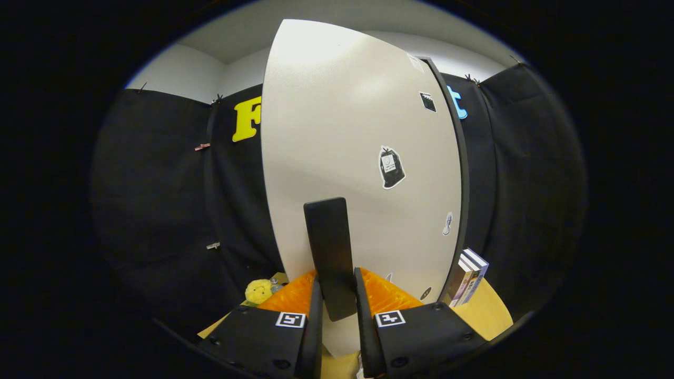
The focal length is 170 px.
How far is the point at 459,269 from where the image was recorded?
1.288 feet

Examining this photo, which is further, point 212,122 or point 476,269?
point 212,122

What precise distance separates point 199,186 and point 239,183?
28.0cm

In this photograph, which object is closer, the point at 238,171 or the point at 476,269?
the point at 476,269

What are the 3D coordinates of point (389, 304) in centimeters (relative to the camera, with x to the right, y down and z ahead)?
(2.7, 7.1, 7.8)

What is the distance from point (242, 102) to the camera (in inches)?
28.18

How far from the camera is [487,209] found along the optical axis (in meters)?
0.712

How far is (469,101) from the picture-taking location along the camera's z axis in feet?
2.072

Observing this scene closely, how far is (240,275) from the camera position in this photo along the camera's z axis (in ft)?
2.618

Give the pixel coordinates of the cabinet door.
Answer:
[358,158]

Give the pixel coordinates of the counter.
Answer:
(486, 310)

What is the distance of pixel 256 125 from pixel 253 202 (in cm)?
45.5

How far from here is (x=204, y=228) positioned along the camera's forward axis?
2.418ft

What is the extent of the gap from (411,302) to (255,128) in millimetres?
938

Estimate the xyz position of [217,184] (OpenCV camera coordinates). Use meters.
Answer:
(-0.695, -0.077, 0.786)

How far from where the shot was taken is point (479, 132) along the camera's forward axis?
0.654 meters

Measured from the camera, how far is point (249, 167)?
768 millimetres

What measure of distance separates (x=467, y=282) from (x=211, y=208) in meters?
1.227

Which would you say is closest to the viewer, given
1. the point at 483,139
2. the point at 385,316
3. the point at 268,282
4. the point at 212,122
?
the point at 385,316
